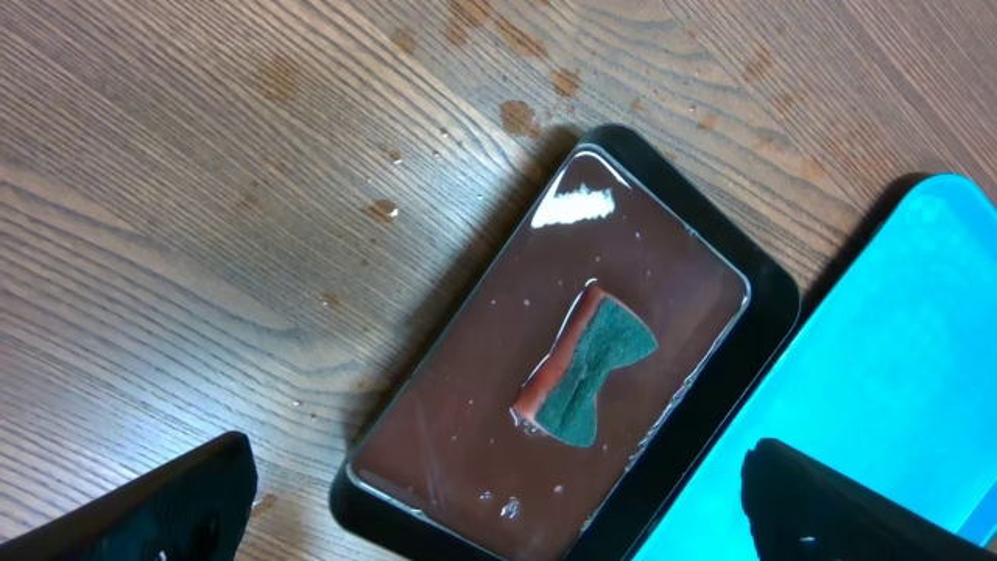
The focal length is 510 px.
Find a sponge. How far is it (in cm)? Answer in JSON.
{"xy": [608, 340], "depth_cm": 30.7}
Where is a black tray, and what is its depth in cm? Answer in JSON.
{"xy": [639, 501], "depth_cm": 34.1}
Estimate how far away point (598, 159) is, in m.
0.311
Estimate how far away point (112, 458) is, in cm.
28.0
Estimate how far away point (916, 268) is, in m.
0.384
